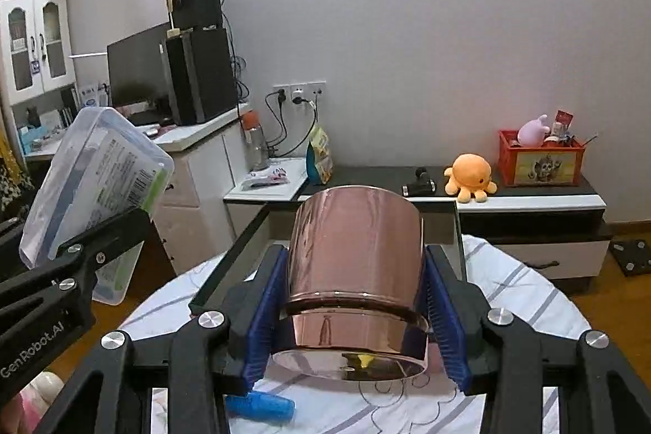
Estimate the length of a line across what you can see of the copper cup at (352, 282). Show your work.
Physical size ≈ 4.0 cm
Edge pixels: (288, 280), (420, 285)
Size in pixels = √((420 - 288)² + (285 - 280)²) = 132 px
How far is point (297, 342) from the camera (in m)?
0.084
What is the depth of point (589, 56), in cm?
113.1
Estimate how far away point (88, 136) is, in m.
0.121
